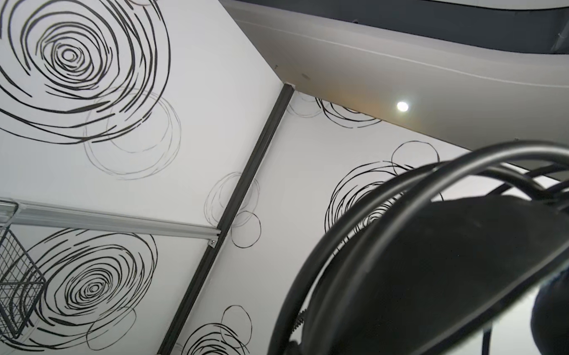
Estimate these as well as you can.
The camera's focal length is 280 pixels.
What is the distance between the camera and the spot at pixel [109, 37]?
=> approximately 544mm
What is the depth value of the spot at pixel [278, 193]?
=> approximately 910mm
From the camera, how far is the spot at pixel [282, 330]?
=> approximately 88mm
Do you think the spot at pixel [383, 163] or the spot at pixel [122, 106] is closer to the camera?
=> the spot at pixel [122, 106]
